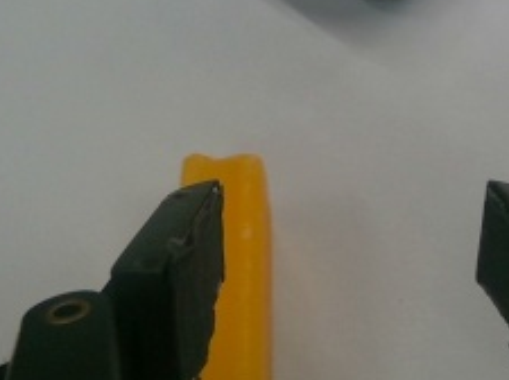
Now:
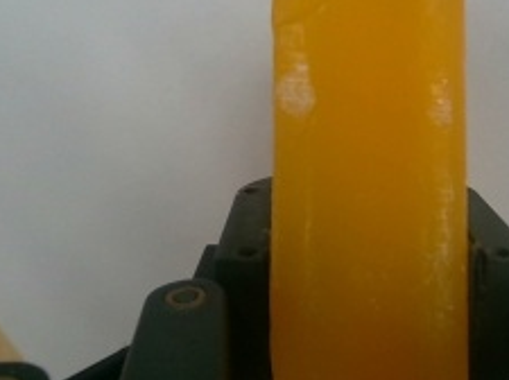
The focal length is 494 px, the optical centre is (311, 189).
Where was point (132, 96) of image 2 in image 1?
[106, 250]
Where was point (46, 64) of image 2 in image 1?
[48, 231]
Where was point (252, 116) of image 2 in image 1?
hidden
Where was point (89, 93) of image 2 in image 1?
[76, 249]
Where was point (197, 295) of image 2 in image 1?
on the gripper
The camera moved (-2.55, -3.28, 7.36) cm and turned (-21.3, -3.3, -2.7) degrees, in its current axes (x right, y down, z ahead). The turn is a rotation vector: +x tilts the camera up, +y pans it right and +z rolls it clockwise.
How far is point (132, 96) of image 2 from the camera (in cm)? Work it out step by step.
Same point in image 1: (106, 250)
Lens distortion: small
With the camera's turn undone = (106, 250) rotated by (21.3, 3.3, 2.7) degrees = (136, 55)
Shift in y = 55 - 96 = -41 px
Pixels from centre = 55 - 189 = -134 px
Depth = (focal length × move down - pixels from centre × move ahead) / shift = (494 × (-3.28) - (-134) × 7.36) / (-41) = (-1620.32 - (-986.24)) / (-41) = -634.08 / (-41) = 15.5 cm
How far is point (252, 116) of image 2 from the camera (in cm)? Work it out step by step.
Same point in image 1: hidden, so can't triangulate
Depth by eye ≈ 15.3 cm
